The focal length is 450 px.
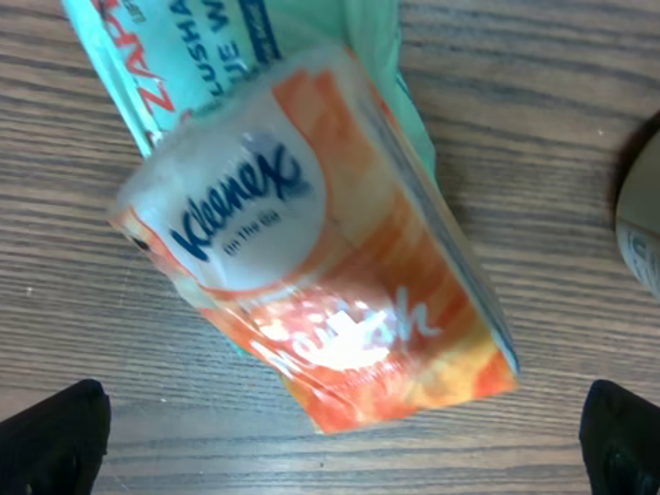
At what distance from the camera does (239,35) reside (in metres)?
0.079

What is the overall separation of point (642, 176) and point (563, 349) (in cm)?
6.6

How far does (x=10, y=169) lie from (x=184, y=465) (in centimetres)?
12.7

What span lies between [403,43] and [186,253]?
75 mm

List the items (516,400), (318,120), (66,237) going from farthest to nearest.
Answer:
1. (516,400)
2. (66,237)
3. (318,120)

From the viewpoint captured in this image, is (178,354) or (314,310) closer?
(314,310)

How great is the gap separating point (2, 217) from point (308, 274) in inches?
4.41

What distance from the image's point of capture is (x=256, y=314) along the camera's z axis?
0.263 feet

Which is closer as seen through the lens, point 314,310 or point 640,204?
point 314,310

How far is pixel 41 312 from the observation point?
0.488 feet

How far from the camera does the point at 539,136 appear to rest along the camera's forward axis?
0.120m

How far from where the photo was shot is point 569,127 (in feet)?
0.390

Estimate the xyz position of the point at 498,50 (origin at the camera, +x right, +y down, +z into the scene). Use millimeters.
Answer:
(42, -50, 111)

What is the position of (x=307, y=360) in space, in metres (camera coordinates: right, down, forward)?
(-0.004, 0.021, 0.085)

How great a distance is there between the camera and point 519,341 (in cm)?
15.1

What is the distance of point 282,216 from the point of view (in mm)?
71

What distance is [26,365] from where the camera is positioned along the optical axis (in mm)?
159

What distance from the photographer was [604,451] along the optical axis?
3.14 inches

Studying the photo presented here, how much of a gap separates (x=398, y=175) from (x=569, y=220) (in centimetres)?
8.5

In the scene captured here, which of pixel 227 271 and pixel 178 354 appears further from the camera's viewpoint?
pixel 178 354

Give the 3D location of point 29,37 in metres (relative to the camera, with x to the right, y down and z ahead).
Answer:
(-0.075, -0.052, 0.112)

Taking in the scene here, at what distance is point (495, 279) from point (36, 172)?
0.140 meters

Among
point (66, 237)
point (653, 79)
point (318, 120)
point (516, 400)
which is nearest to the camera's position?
point (318, 120)
